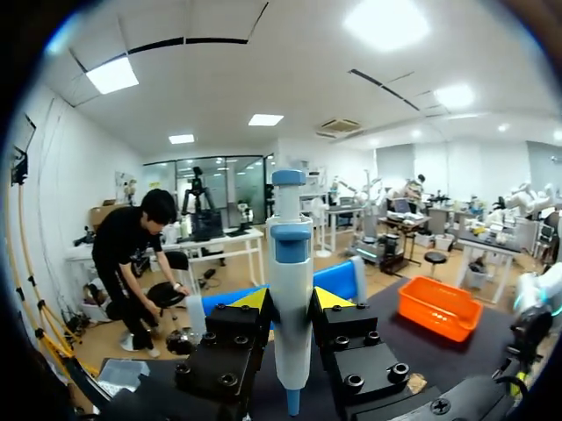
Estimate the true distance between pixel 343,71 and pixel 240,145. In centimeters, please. about 417.3cm
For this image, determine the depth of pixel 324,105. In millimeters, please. about 2792mm
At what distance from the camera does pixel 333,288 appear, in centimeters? about 29.4cm
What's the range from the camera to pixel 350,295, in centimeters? about 30.7cm
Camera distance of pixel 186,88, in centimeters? about 174.8cm
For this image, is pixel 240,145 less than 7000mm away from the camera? yes
